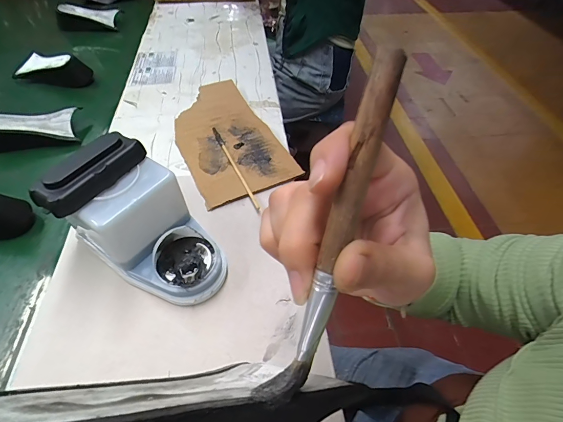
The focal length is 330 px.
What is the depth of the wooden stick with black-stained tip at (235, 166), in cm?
48.2
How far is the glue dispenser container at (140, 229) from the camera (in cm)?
34.6
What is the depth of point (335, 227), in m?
0.117
